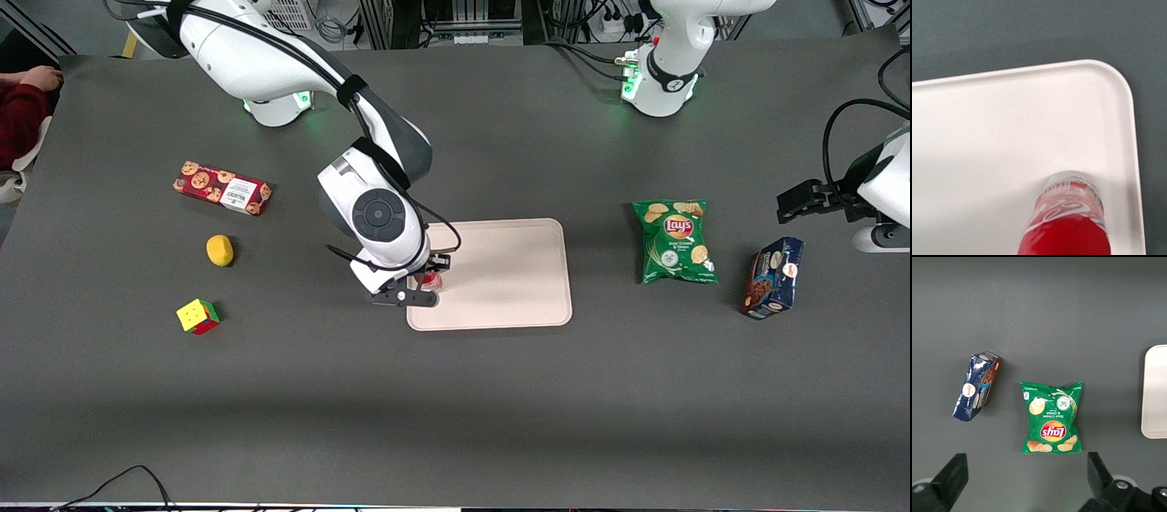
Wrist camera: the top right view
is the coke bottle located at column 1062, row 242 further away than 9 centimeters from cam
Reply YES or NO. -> YES.
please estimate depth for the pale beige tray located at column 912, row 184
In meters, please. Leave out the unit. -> 0.320
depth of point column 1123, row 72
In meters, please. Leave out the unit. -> 0.289
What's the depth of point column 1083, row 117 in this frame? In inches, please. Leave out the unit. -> 11.6
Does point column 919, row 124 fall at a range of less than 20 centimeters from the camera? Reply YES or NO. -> NO.
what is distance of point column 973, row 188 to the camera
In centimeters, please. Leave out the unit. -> 31.5
